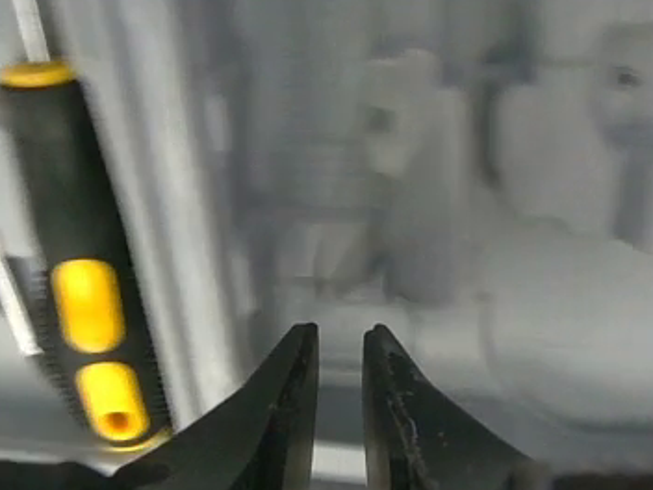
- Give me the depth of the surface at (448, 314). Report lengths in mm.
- 147 millimeters
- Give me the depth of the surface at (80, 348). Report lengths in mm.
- 144 millimeters
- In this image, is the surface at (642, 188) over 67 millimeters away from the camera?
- Yes
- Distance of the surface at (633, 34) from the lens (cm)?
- 11.1 centimeters
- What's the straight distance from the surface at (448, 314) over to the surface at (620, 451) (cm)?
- 5.2 centimeters
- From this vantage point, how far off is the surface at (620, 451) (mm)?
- 158 millimeters
